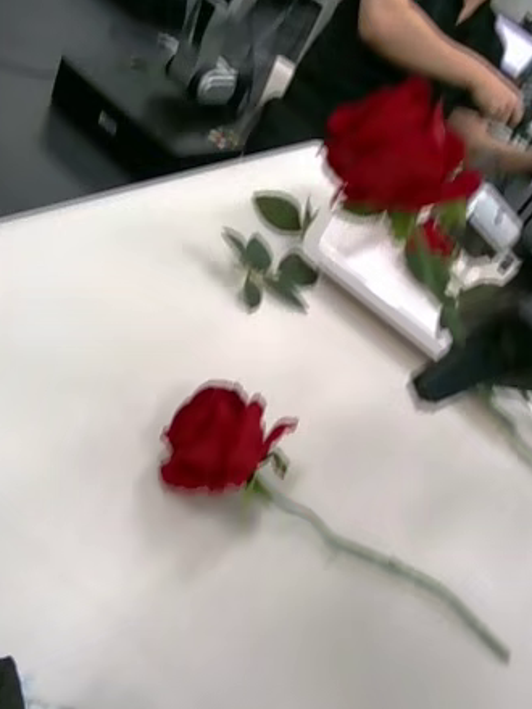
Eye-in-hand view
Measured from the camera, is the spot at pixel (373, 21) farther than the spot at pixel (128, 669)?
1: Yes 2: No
1: Yes
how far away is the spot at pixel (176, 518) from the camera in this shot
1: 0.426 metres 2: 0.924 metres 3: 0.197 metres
1: 0.426 metres
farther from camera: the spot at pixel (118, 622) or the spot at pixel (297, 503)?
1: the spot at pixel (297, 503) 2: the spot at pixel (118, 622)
1: the spot at pixel (297, 503)
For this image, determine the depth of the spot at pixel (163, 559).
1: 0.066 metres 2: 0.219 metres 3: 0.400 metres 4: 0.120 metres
3: 0.400 metres
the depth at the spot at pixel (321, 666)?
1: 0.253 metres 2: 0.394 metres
2: 0.394 metres
